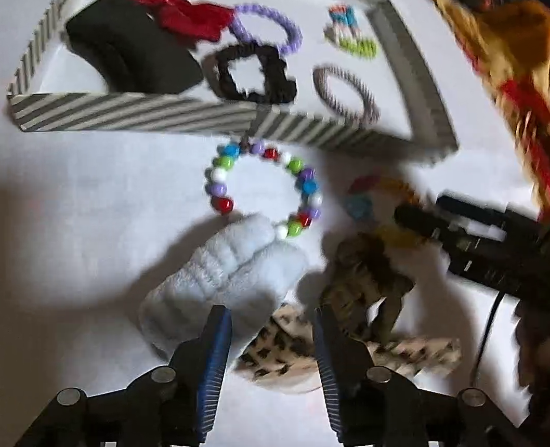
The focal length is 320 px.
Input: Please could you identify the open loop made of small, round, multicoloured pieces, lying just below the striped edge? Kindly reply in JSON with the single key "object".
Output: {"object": "beaded bracelet"}
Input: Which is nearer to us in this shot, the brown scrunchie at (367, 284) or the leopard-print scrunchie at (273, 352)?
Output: The leopard-print scrunchie
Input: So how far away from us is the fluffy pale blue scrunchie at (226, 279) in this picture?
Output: Approx. 13.9 centimetres
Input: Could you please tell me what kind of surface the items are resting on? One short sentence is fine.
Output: They are resting on a smooth, pale, whitish surface.
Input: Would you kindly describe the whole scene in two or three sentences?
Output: Several hair accessories and beaded bands are spread out on a light surface, seen from above. A box with striped edges at the top holds more small items, and a colourful fabric lies at the upper right. Black gripper parts reach in from the bottom and the right.
